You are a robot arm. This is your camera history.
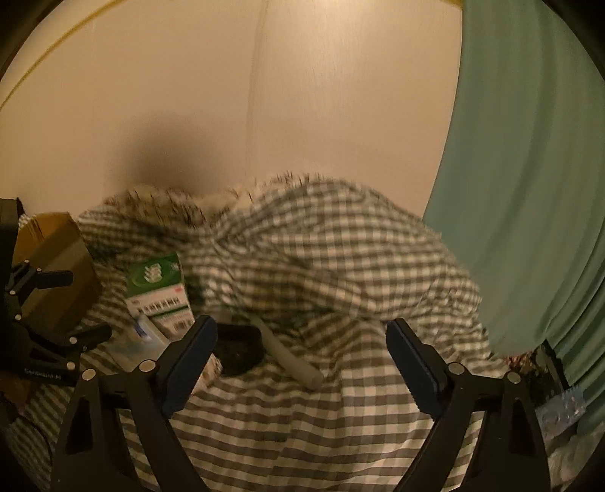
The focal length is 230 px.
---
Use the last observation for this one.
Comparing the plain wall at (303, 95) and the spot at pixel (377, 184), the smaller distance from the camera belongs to the plain wall at (303, 95).
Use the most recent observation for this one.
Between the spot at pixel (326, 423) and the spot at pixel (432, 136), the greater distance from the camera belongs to the spot at pixel (432, 136).
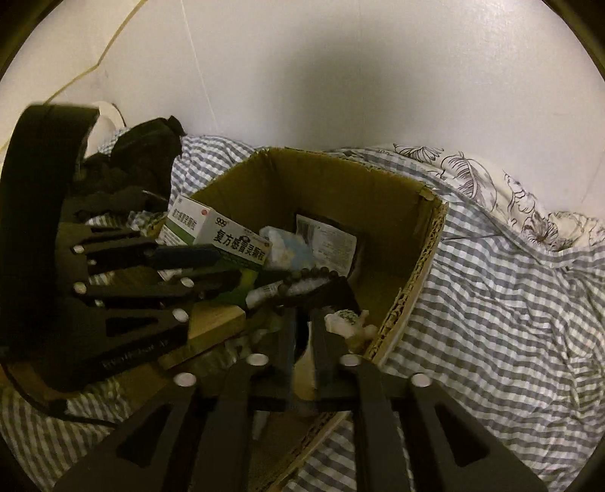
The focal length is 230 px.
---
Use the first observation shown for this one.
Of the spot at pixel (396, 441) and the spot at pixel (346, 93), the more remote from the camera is the spot at pixel (346, 93).
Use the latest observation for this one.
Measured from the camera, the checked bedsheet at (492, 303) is 0.231 m away.
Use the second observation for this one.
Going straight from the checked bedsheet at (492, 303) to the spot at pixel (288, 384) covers 0.307 m.
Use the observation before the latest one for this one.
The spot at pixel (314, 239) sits 0.307 m from the camera.
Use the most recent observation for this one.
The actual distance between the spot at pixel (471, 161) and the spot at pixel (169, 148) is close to 0.651 m.
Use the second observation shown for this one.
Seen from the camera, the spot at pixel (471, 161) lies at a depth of 0.225 m.
